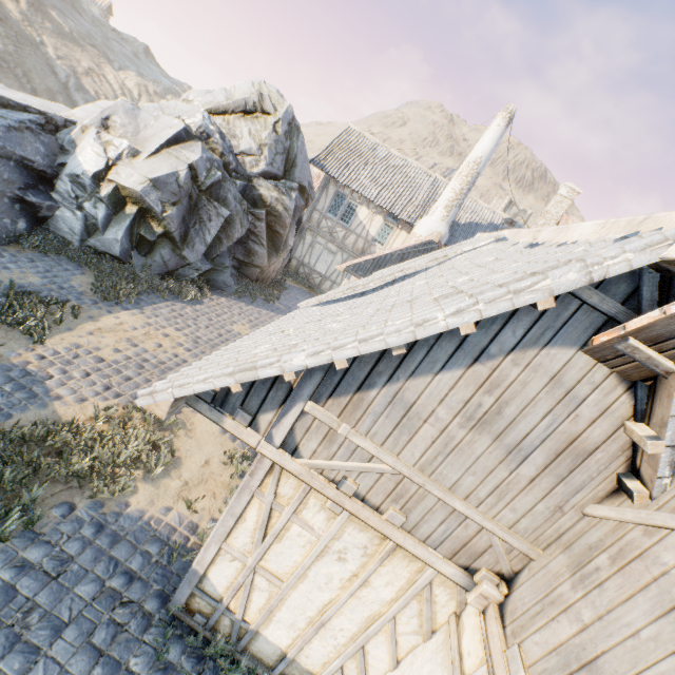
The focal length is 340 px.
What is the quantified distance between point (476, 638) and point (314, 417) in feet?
7.77

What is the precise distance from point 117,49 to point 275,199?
70959 millimetres

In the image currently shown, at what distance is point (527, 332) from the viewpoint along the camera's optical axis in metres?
2.29

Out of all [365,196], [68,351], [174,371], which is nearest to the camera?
[68,351]

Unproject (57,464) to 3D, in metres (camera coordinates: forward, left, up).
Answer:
(4.80, 3.99, -1.81)

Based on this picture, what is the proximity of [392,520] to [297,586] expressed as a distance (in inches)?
65.1

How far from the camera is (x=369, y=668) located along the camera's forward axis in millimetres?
3742

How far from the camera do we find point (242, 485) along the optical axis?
341 centimetres

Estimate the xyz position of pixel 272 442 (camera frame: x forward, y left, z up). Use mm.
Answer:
(2961, 569, -921)

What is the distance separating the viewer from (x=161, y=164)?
35.1 ft

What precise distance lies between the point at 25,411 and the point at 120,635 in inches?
144

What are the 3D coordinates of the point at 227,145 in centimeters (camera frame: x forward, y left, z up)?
(1294, 422, 738)

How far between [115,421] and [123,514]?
1626mm

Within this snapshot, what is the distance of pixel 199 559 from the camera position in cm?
384

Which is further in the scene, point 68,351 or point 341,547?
point 68,351

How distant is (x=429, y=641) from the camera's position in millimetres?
3383

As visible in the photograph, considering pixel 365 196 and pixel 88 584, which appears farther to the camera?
pixel 365 196

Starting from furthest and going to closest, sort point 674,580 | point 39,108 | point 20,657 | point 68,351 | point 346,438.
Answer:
point 39,108 > point 68,351 > point 20,657 > point 346,438 > point 674,580

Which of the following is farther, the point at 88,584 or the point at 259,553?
the point at 88,584

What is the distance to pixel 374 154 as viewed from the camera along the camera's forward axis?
19312mm

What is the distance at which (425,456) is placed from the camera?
8.87 ft

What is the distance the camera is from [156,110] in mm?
11797

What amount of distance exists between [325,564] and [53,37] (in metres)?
63.8
